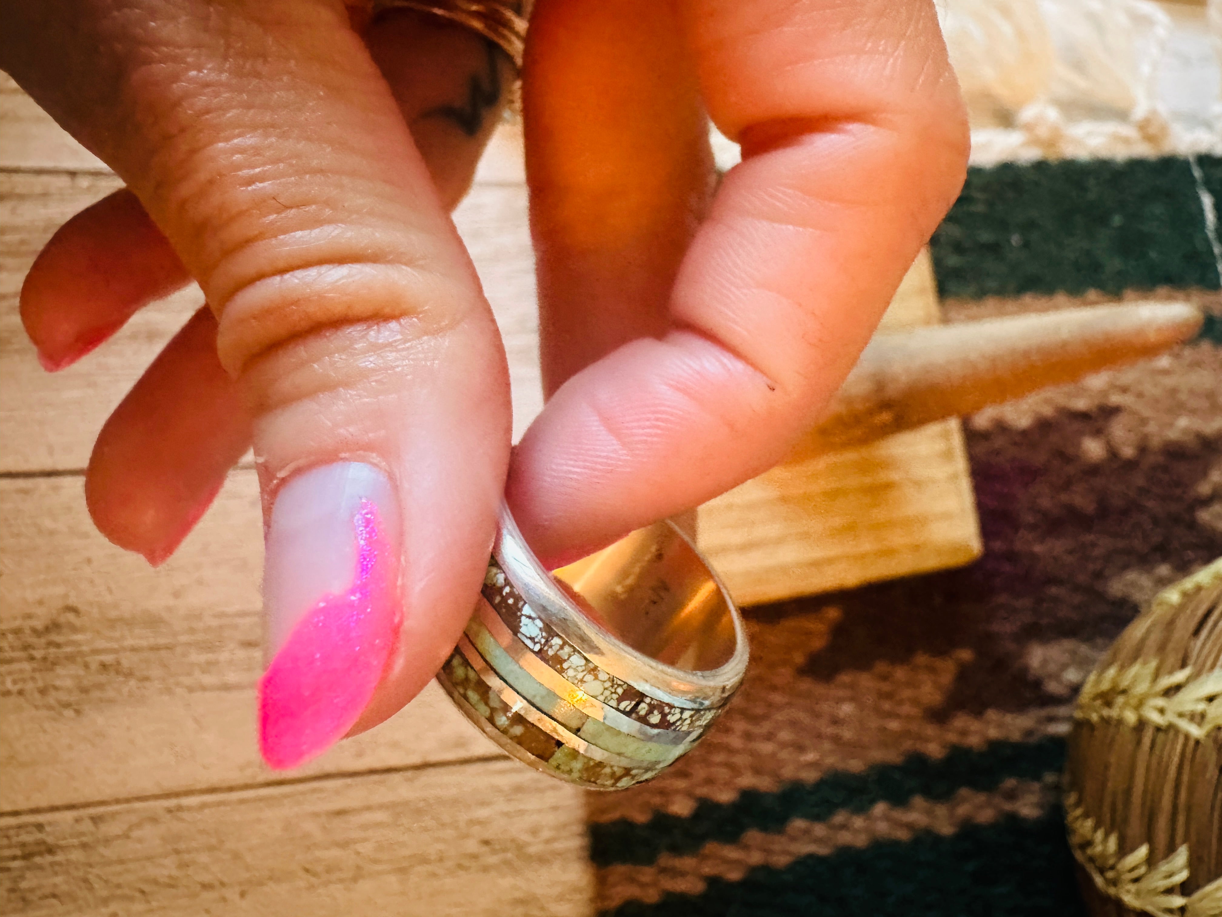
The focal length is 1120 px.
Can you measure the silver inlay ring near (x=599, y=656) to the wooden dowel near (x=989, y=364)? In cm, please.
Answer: roughly 8.9 cm
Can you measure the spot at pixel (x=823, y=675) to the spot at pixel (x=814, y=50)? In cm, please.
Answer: roughly 8.4 cm
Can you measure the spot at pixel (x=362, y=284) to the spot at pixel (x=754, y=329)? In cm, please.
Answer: roughly 3.5 cm
